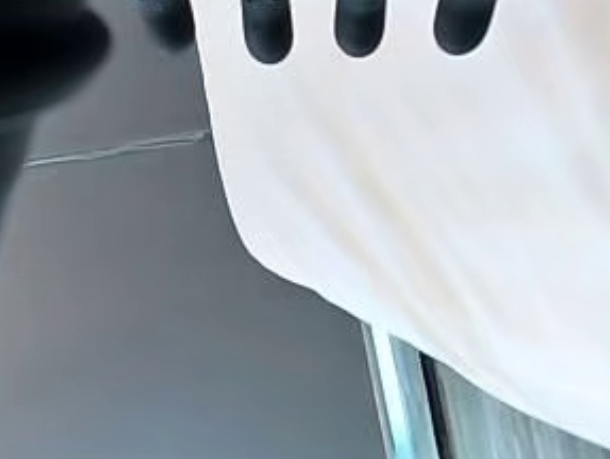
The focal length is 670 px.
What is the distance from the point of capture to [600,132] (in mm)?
238

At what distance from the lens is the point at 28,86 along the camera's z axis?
59 millimetres

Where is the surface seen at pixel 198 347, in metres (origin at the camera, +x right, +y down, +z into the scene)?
(-0.223, 0.243, 1.418)

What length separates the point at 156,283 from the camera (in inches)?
54.23

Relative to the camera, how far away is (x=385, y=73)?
37.5 centimetres

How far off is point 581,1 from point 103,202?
120.4cm

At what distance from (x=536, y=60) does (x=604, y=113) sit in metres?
0.035

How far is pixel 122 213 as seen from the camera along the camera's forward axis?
134.0cm

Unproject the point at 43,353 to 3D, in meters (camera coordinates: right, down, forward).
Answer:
(-0.517, 0.243, 1.328)

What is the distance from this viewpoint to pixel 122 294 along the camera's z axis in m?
1.360

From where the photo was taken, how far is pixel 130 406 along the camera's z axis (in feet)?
4.568

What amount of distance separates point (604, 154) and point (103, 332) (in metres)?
1.251

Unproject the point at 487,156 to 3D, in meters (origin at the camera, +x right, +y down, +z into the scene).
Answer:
(0.080, -0.033, 0.299)

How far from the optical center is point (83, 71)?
0.064 meters

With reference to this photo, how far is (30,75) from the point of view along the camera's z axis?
0.194 feet
